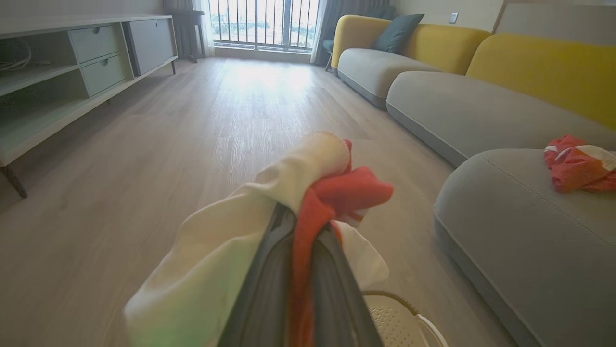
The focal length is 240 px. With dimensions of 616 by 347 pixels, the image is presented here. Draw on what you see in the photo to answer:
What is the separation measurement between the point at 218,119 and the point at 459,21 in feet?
7.587

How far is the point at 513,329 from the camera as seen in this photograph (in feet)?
1.589

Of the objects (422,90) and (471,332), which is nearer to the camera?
(471,332)

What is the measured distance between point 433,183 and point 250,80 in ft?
6.382

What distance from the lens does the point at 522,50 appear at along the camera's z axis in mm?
1314

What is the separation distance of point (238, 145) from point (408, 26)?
6.961 ft

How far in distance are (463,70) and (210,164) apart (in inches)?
74.30

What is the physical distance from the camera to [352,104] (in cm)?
196.6

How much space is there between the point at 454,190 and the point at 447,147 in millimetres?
674

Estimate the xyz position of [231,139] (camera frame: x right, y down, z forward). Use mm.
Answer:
(-402, -144, 1267)

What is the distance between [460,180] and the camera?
619 millimetres

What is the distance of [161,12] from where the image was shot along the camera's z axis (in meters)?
2.709

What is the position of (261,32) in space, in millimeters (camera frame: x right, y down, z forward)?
(-660, -1965, 3444)

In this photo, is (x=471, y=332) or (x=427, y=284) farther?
(x=427, y=284)

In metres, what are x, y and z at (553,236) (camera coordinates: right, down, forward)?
(0.466, 0.134, 0.417)

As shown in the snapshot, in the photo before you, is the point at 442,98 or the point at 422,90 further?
the point at 422,90

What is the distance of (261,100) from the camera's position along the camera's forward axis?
1854 millimetres

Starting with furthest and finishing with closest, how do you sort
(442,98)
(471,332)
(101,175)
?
(442,98) > (101,175) > (471,332)

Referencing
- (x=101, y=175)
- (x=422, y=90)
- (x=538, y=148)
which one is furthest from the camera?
(x=422, y=90)

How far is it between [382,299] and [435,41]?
2219 mm

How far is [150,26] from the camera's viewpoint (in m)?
1.614

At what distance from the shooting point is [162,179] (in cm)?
93.6

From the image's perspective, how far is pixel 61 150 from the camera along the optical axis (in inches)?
40.72
